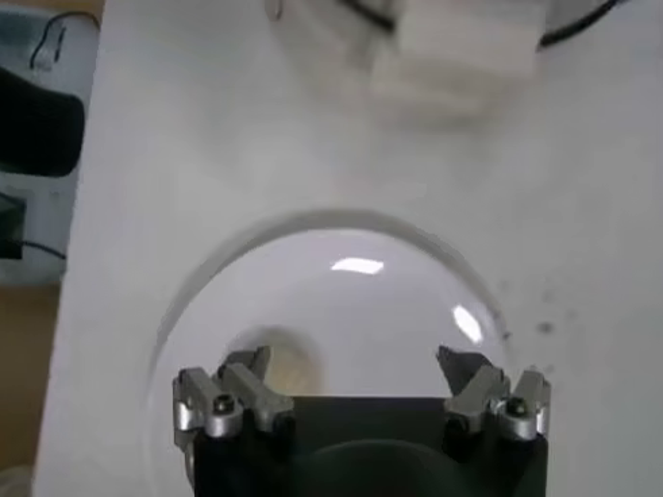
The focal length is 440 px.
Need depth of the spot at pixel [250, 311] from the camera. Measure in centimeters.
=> About 37.9 cm from the camera.
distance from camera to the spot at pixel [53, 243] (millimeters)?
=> Roughly 865 mm.
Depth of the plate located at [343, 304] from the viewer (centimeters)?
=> The depth is 39.4 cm.
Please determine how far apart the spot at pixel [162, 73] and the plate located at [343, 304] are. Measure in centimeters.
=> About 27.1 cm, straight-line.
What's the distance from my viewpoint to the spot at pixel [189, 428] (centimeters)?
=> It's roughly 15.1 cm from the lens.
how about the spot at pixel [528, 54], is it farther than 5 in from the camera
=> Yes.
